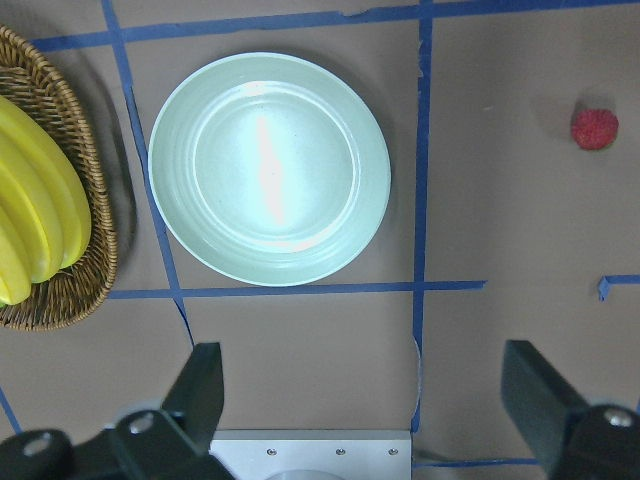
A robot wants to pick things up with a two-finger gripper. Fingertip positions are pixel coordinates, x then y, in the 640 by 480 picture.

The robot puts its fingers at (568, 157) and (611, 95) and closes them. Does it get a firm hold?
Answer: Yes

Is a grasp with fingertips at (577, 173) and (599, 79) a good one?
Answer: Yes

